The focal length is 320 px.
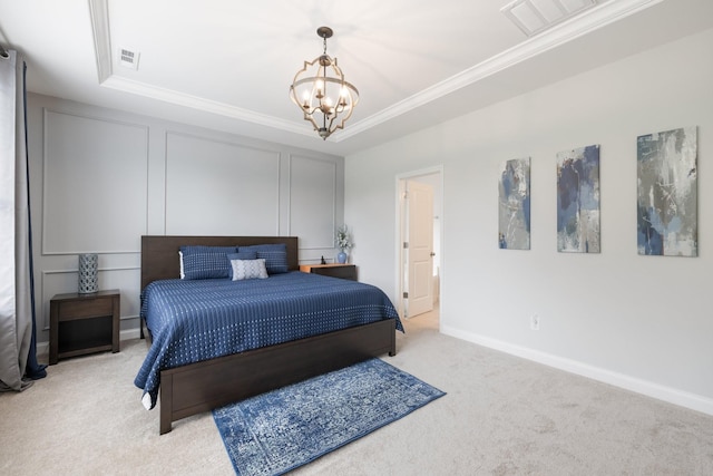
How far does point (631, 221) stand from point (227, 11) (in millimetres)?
3307

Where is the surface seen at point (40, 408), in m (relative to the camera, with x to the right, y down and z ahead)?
(-2.15, 1.16, 2.18)

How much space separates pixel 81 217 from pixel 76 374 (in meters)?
1.61

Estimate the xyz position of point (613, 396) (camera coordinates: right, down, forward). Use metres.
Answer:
(1.91, 1.18, 2.38)

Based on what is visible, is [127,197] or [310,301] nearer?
[310,301]

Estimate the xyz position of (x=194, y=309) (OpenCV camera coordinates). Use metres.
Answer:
(-1.09, 0.48, 2.14)

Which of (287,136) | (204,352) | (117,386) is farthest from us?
(287,136)

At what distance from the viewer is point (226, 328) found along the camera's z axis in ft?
7.13

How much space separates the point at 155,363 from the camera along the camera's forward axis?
6.27 ft

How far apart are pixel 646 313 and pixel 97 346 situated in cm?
486

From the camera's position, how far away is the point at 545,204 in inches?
117

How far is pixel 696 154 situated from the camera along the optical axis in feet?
7.16

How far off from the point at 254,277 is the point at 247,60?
223 cm

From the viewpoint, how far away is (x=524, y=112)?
3121 millimetres

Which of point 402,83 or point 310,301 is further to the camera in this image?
point 402,83

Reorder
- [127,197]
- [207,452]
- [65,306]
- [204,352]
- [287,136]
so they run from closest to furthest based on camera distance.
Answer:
[207,452] → [204,352] → [65,306] → [127,197] → [287,136]

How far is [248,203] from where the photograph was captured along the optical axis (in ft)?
14.7

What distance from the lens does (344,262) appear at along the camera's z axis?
528cm

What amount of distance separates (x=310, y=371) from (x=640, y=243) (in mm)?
2723

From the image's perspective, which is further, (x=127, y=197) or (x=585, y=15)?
(x=127, y=197)

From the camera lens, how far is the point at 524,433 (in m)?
1.95

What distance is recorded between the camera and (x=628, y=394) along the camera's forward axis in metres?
2.41

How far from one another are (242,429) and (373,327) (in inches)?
54.3
